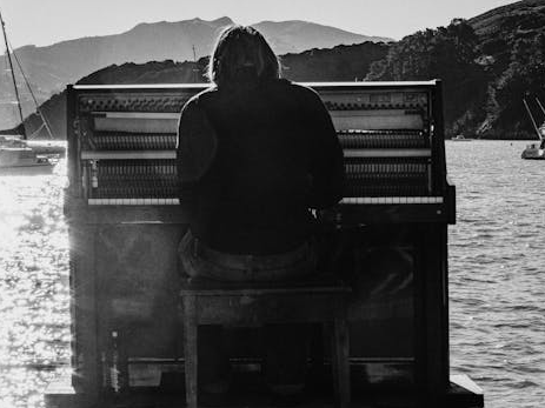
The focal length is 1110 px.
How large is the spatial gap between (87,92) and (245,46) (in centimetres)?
113

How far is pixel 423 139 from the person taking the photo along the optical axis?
20.8 feet

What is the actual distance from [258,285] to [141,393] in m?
1.40

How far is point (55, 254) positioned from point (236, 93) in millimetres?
43662

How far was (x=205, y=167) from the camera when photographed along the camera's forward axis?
221 inches

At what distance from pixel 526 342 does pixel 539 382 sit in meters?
4.03

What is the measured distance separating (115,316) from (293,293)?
4.80 feet

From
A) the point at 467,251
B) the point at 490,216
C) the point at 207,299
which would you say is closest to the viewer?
the point at 207,299

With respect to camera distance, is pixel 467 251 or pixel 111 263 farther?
pixel 467 251

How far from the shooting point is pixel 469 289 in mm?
31638

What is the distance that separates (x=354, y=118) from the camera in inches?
251

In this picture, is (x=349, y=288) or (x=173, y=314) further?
(x=173, y=314)

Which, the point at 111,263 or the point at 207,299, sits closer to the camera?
the point at 207,299

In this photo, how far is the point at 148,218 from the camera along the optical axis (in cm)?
624

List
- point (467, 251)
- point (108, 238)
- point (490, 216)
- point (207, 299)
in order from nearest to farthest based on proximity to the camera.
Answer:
point (207, 299)
point (108, 238)
point (467, 251)
point (490, 216)

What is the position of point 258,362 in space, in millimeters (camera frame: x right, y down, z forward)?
(-84, 944, 6578)

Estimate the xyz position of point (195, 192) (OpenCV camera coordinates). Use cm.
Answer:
(-39, -6, 567)

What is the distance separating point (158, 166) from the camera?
20.8ft

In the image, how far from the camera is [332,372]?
6098 mm

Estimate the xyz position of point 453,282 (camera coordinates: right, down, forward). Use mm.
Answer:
(5467, 2380, 33635)

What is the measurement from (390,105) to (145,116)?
1402 mm

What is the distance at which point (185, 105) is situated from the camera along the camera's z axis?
5.91m

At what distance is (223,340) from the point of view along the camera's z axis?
5963mm
